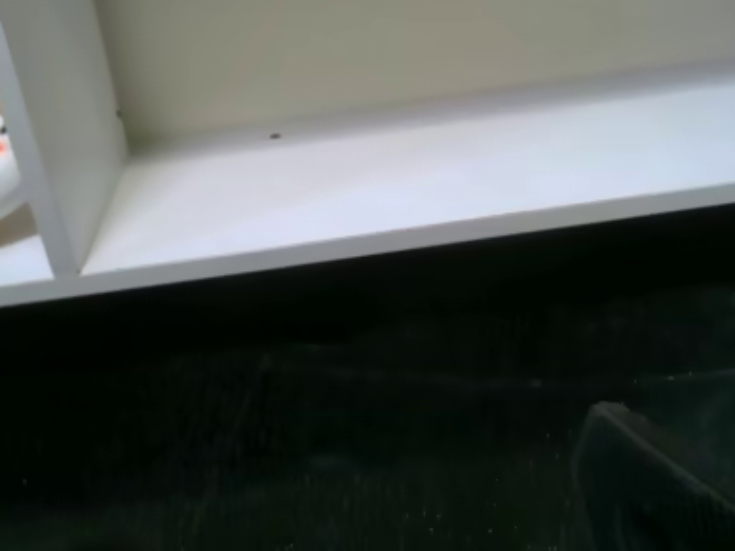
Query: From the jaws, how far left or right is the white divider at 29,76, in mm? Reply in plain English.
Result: For the fingers to line up with the white divider at 29,76, the hand should shift 121 mm left.
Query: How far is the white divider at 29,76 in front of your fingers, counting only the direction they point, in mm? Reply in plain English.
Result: Measured along the approach axis, the fingertips are short of the white divider at 29,76 by 209 mm.
